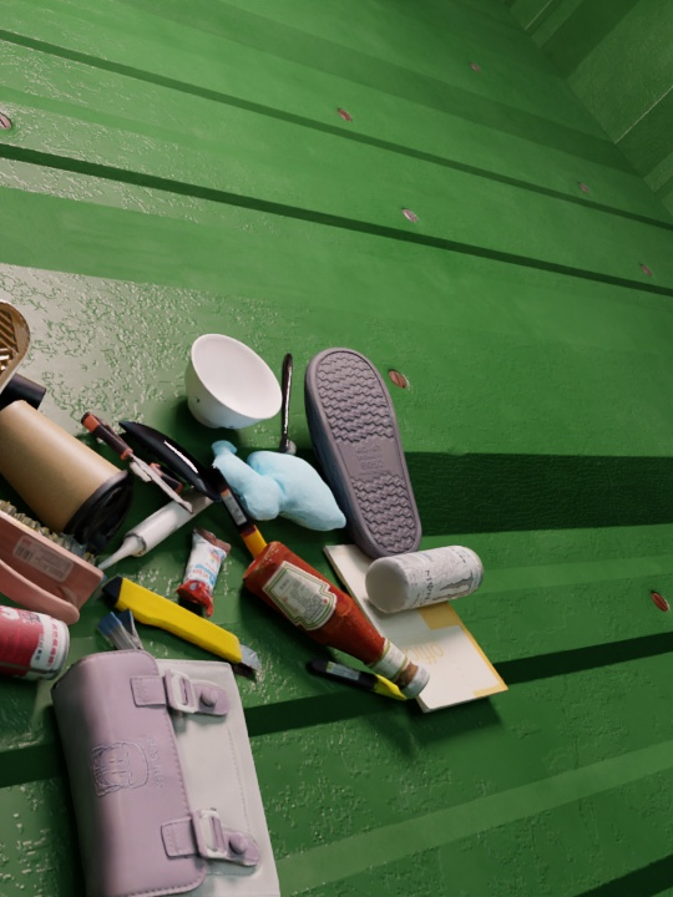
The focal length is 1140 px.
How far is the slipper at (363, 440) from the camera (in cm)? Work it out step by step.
Edge pixels: (335, 347), (383, 557)
Actual size across the line of sight ≈ 24.8 cm
Size in pixels = √((383 - 335)² + (557 - 347)²) = 215 px
Distance = focal length · actual size / size in pixels = 1140 · 24.8 / 215 = 131.5 cm
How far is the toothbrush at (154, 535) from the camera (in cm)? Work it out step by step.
Edge pixels: (100, 568), (202, 495)
Actual size across the line of sight ≈ 12.0 cm
Size in pixels = √((202 - 100)² + (568 - 495)²) = 125 px
Distance = focal length · actual size / size in pixels = 1140 · 12.0 / 125 = 109.4 cm
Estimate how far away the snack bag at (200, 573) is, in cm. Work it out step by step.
Edge pixels: (212, 533), (192, 610)
Actual size across the line of sight ≈ 7.6 cm
Size in pixels = √((212 - 192)² + (610 - 533)²) = 80 px
Distance = focal length · actual size / size in pixels = 1140 · 7.6 / 80 = 108.3 cm
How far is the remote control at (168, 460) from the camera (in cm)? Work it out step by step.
Edge pixels: (119, 425), (218, 495)
Actual size across the line of sight ≈ 12.2 cm
Size in pixels = √((218 - 119)² + (495 - 425)²) = 121 px
Distance = focal length · actual size / size in pixels = 1140 · 12.2 / 121 = 114.9 cm
